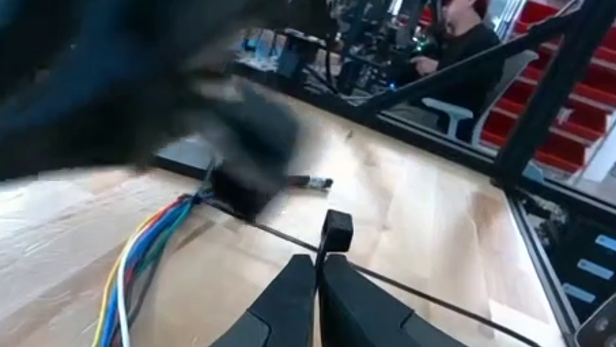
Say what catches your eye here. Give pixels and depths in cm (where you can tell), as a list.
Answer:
- cables [138, 286]
- small black block [336, 230]
- thin black ziptie [415, 291]: 30.2 cm

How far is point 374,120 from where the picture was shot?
706mm

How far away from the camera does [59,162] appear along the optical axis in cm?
14.6

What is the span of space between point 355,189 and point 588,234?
41.8cm

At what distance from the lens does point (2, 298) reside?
0.174 metres

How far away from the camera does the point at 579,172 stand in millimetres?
4087

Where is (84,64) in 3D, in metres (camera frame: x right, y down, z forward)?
(-0.071, -0.035, 0.137)

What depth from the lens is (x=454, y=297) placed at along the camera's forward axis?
1.033 ft

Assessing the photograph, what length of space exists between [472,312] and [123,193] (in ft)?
0.818

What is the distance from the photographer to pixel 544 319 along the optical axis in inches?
12.98

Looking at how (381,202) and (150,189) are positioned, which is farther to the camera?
(381,202)

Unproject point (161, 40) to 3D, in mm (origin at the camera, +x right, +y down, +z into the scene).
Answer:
(-48, -44, 144)

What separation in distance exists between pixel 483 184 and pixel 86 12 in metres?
0.579

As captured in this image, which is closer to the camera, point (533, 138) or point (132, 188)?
point (132, 188)

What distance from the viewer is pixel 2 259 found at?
0.195 m

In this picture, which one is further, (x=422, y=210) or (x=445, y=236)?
(x=422, y=210)

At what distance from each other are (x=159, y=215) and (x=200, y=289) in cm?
6.7

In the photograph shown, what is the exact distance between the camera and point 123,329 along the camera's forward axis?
183 mm
